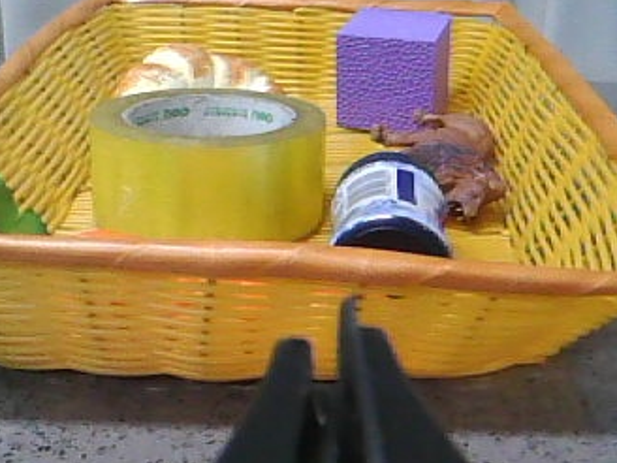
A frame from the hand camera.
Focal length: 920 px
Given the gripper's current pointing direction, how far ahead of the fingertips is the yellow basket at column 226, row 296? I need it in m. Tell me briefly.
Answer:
Close to 0.146 metres.
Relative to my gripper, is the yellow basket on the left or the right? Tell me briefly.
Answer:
For the yellow basket, it's left.
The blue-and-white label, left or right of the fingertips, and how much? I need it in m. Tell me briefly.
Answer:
Close to 0.023 metres right.
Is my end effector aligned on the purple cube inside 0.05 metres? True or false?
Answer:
false
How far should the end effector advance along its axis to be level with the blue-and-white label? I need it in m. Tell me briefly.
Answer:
Around 0.213 metres to go.
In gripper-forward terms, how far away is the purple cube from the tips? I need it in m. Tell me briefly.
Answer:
The purple cube: 0.424 metres.
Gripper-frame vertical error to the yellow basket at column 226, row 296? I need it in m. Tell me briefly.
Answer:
It's 0.067 metres down in the gripper's frame.
